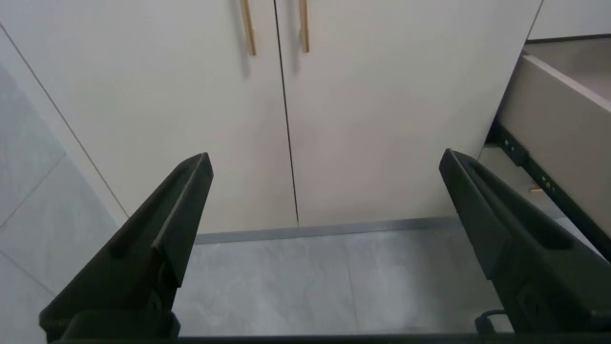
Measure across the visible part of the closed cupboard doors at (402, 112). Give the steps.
Physical span ~ 40.6 cm
Edges: (288, 112), (495, 112)
Apparent span = 495 - 288 = 207 px
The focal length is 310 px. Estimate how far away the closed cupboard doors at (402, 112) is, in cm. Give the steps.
Distance from the camera = focal length * physical span / apparent span = 310 * 40.6 / 207 = 60.8 cm
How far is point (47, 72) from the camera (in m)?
0.492
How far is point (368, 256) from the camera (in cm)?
87.8
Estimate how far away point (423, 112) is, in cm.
59.3
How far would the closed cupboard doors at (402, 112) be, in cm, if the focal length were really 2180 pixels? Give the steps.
Distance from the camera = focal length * physical span / apparent span = 2180 * 40.6 / 207 = 427.6 cm
